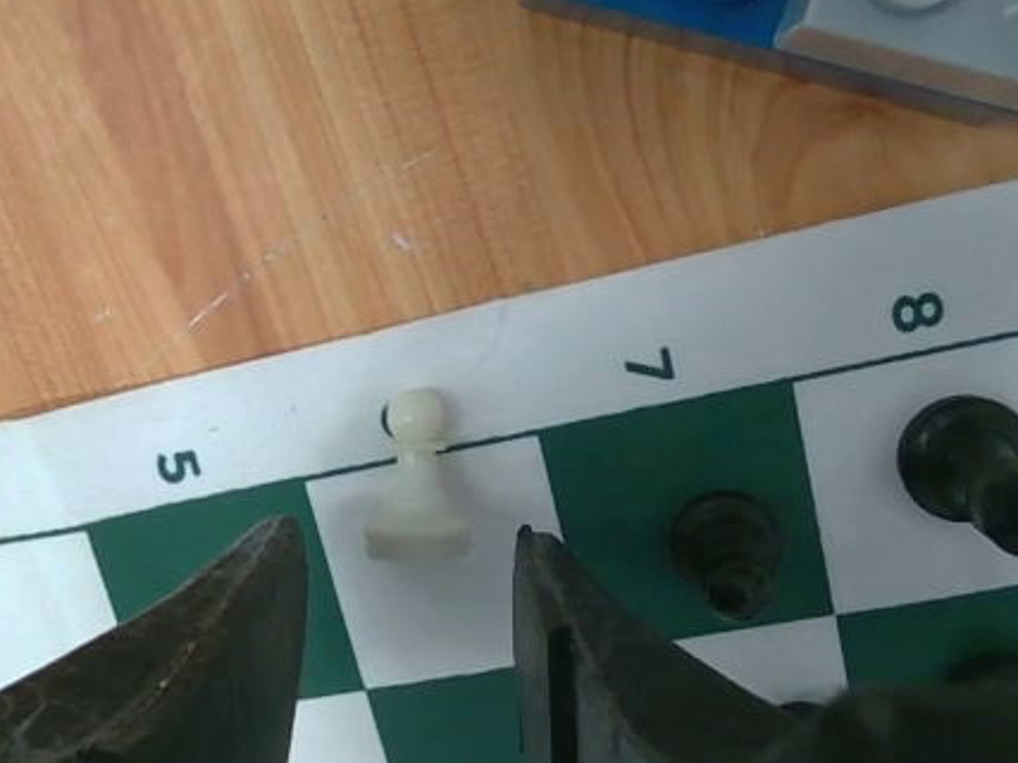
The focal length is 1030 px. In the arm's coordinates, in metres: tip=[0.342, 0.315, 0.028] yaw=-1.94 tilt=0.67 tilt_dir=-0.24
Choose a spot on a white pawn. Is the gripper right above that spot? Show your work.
White pawn: pixel (416, 530)
Spot straight below the gripper: (409, 535)
Gap right in the picture ≈ 0.001 m
Gap up in the picture ≈ 0.001 m
Picture right, in the arm's axes = (cos(yaw), sin(yaw)) = (cos(-1.94), sin(-1.94)) = (-0.361, -0.933)
Picture up, in the arm's axes = (-sin(yaw), cos(yaw)) = (0.933, -0.361)
Move = gap right × picture right + gap up × picture up = 0.001 × (-0.361, -0.933) + 0.001 × (0.933, -0.361) = (0.001, -0.001) m
Target = tip + move = (0.342, 0.315) + (0.001, -0.001) = (0.343, 0.314) m
Length of the move = √(0.001² + (-0.001)²) = 0.001 m
Lined up (within 0.02 m)? 0.001 < 0.02, so yes
